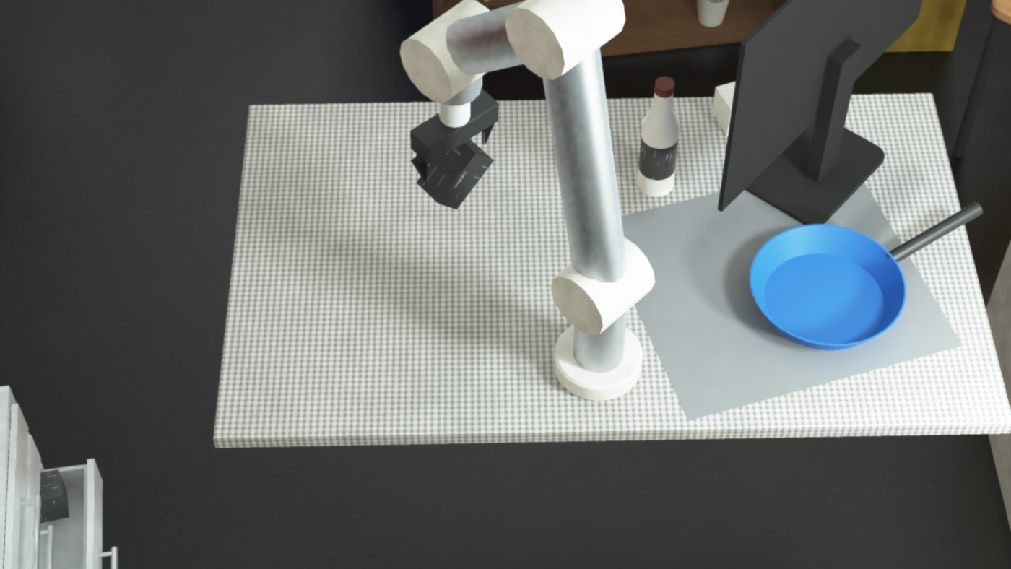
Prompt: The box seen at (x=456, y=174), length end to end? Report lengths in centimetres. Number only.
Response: 10

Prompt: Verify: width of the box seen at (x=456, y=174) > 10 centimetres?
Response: no

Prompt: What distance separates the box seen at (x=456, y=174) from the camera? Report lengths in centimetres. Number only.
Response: 248

